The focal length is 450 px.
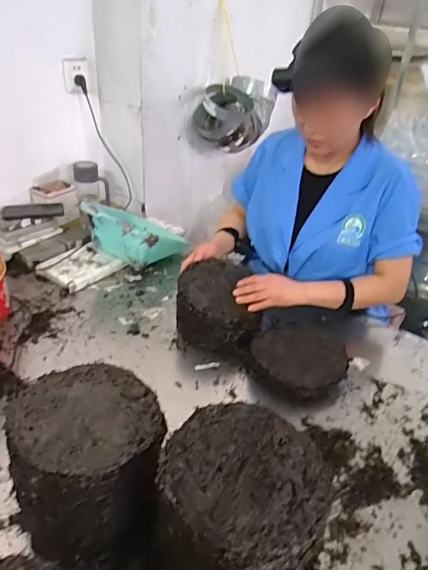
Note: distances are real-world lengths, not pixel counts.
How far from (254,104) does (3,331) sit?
40.26 inches

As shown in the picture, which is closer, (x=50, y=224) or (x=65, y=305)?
(x=65, y=305)

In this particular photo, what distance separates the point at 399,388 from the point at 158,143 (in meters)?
1.05

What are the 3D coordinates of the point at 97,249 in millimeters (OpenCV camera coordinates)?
(-344, -103, 1329)

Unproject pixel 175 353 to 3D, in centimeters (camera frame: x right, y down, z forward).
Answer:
(-8.7, 15.5, 100.9)

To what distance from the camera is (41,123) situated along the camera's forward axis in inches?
46.49

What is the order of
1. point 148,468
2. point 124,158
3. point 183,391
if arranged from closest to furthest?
1. point 148,468
2. point 183,391
3. point 124,158

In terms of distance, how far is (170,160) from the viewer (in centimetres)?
157.7

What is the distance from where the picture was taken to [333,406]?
0.88 meters

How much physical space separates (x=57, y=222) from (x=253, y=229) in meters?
0.59

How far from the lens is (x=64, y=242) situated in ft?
4.34

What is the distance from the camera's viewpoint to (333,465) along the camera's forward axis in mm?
764

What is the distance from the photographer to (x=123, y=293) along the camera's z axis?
1.19m

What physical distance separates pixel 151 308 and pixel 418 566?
76.9 cm

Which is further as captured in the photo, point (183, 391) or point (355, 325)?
point (355, 325)

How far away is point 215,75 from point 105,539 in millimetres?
1368

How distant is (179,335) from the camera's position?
1050 mm

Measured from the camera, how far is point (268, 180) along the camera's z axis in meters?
1.12

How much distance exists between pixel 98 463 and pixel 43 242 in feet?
3.02

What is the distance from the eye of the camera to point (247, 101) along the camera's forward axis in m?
1.46

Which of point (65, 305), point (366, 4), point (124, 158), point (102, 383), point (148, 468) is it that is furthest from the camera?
point (366, 4)

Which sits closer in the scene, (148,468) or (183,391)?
(148,468)

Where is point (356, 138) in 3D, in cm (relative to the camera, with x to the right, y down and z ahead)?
(30.7, -31.4, 97.7)
